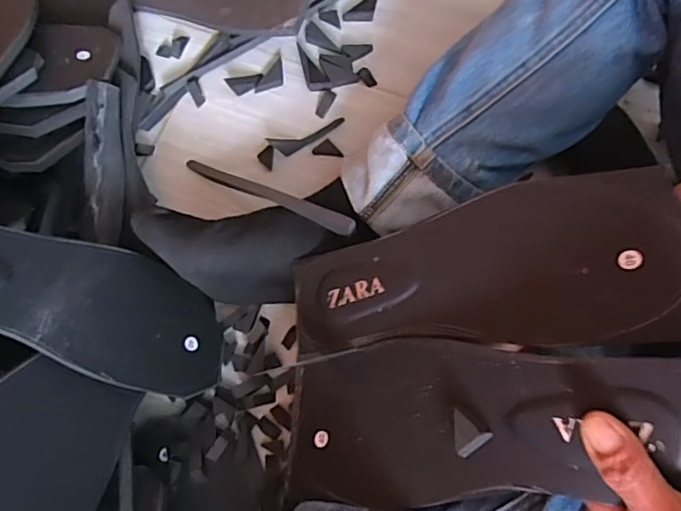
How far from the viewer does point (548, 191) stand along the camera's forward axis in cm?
32.4

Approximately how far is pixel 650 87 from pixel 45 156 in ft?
1.80

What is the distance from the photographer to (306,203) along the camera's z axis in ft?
1.41

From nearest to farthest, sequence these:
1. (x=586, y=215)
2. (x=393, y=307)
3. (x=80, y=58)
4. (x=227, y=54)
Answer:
1. (x=586, y=215)
2. (x=393, y=307)
3. (x=80, y=58)
4. (x=227, y=54)

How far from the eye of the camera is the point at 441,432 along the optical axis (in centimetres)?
32.2

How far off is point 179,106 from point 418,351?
0.35m

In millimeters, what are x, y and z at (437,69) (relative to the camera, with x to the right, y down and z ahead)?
(78, -150, 439)

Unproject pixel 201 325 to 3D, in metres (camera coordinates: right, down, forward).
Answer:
(-0.113, 0.057, 0.443)

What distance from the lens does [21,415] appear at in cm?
34.8

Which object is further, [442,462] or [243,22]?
[243,22]

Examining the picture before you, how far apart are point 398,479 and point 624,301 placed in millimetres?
166

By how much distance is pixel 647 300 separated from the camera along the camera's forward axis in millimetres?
283

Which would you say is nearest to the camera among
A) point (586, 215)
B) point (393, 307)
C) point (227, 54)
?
point (586, 215)

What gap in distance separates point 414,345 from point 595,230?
126 millimetres

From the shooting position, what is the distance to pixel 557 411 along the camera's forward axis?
0.920 feet

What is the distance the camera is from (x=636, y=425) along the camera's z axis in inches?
10.04

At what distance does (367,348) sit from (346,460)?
0.07 metres

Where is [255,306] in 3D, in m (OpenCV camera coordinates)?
(-0.073, 0.044, 0.472)

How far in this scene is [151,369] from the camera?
1.303ft

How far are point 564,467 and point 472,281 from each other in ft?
0.38

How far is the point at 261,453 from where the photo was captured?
17.35 inches

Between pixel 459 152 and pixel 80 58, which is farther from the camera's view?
pixel 80 58

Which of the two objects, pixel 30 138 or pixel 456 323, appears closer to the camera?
pixel 456 323
